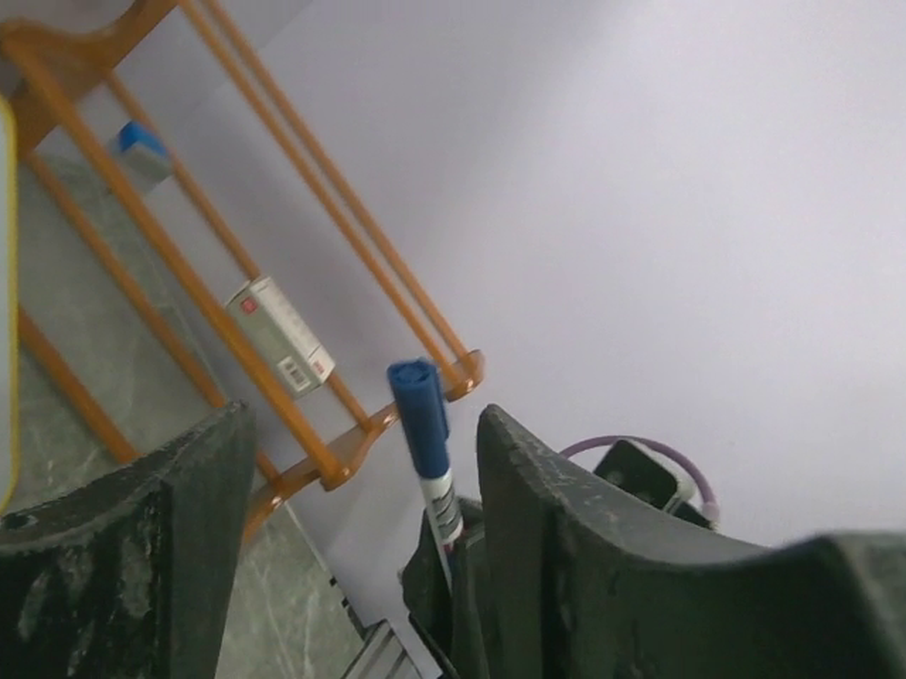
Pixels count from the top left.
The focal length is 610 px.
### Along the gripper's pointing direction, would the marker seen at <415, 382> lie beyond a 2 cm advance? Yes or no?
No.

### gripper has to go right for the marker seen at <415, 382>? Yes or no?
Yes.

